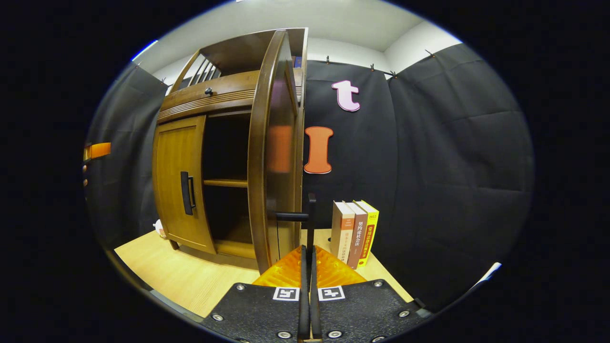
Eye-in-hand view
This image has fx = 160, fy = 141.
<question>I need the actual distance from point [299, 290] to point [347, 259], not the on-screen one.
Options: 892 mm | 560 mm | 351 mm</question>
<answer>560 mm</answer>
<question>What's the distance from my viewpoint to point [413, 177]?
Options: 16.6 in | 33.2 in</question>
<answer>33.2 in</answer>
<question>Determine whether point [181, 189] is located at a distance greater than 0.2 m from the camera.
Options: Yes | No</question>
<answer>Yes</answer>
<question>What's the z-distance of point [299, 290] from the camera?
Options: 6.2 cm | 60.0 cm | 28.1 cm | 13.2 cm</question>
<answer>6.2 cm</answer>
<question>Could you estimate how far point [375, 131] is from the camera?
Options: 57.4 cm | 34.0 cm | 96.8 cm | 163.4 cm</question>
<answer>96.8 cm</answer>
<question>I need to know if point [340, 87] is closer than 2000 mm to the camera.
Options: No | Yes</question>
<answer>Yes</answer>
